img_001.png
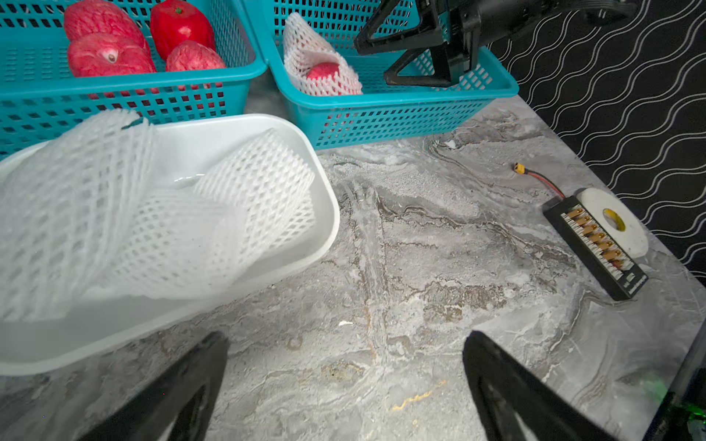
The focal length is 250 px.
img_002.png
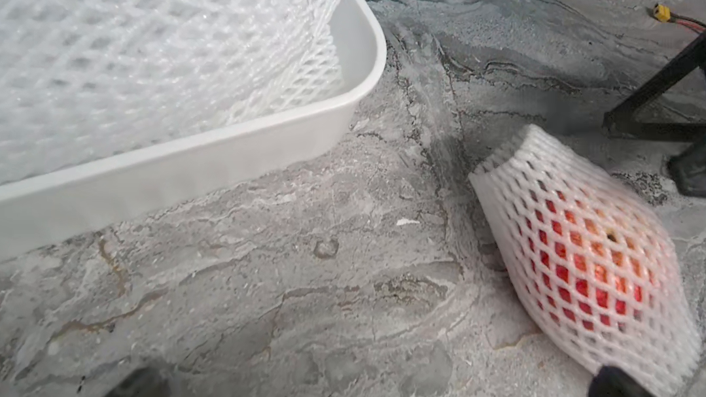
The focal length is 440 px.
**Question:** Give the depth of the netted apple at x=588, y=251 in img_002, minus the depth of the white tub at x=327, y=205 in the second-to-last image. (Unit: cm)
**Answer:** -3.1

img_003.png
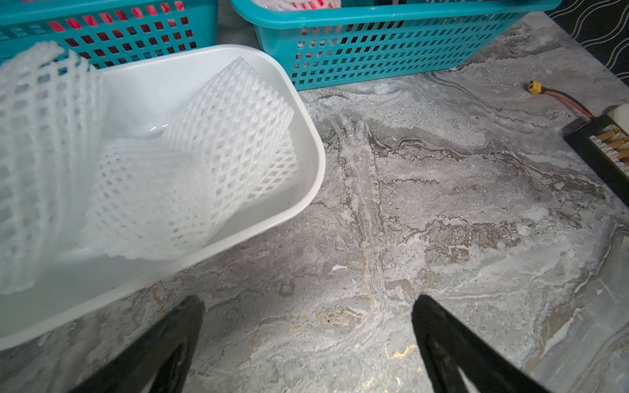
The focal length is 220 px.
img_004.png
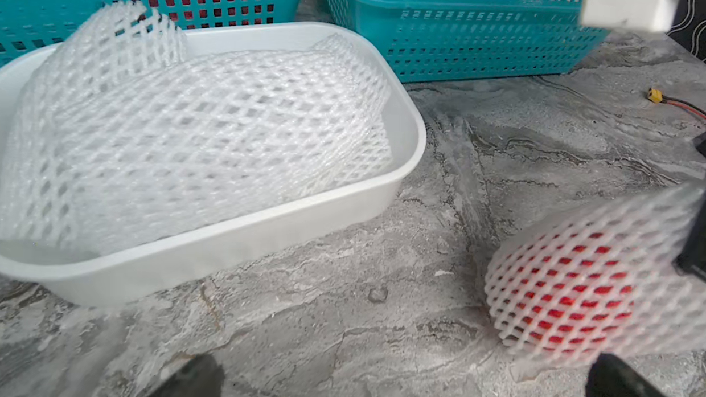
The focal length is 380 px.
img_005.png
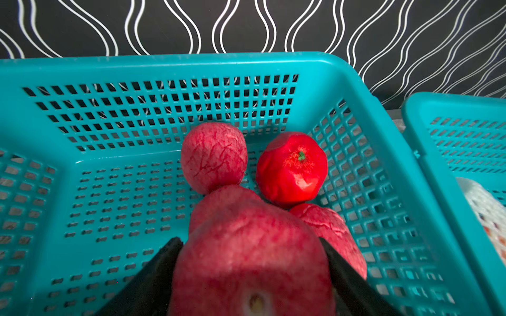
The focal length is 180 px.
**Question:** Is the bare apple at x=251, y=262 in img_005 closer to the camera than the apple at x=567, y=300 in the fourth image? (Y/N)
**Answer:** Y.

